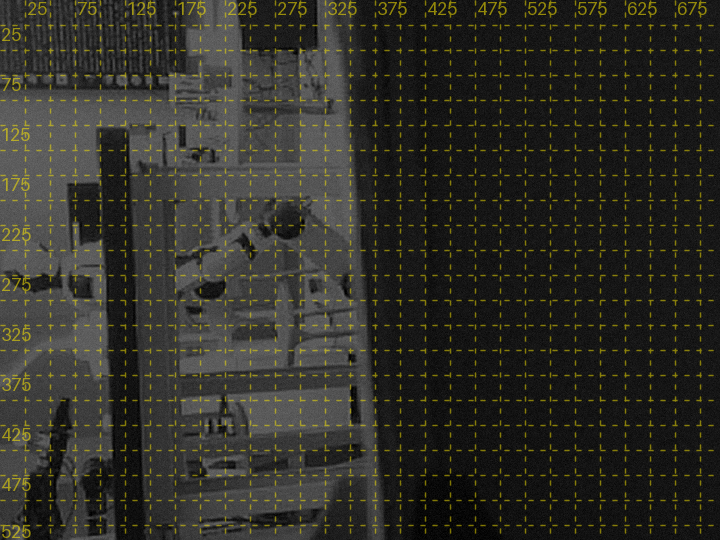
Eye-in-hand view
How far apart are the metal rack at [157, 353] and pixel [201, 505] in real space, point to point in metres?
Estimated: 0.27 m.
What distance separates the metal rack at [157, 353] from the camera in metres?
The metal rack at [157, 353] sits about 1.65 m away.
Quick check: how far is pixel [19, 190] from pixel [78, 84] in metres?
It's about 0.59 m.
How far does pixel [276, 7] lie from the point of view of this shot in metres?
That's 4.85 m.
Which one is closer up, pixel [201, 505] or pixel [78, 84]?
Pixel [201, 505] is closer to the camera.
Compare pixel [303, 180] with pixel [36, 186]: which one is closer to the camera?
Closer: pixel [303, 180]
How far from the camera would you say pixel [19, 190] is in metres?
Estimated at 5.15 m.
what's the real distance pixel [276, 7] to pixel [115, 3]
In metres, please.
0.84 m
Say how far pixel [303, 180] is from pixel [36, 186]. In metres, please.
~3.71 m
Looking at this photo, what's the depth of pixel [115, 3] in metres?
Its depth is about 5.10 m.
